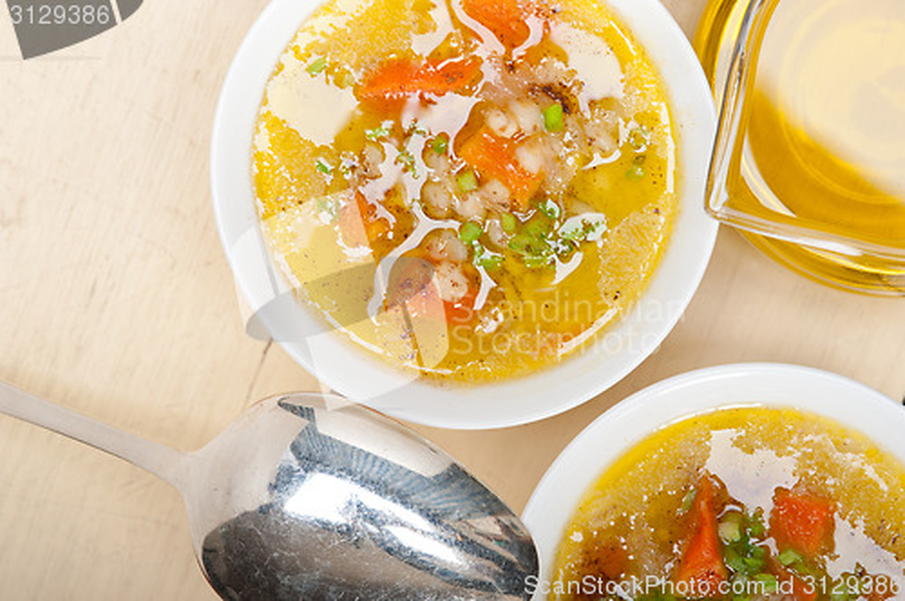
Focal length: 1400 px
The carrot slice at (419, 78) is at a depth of 29 centimeters.
